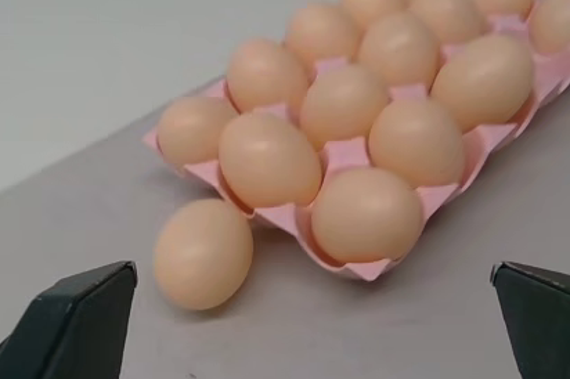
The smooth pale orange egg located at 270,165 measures 3.9 cm across.
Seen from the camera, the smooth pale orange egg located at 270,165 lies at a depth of 21.0 cm.
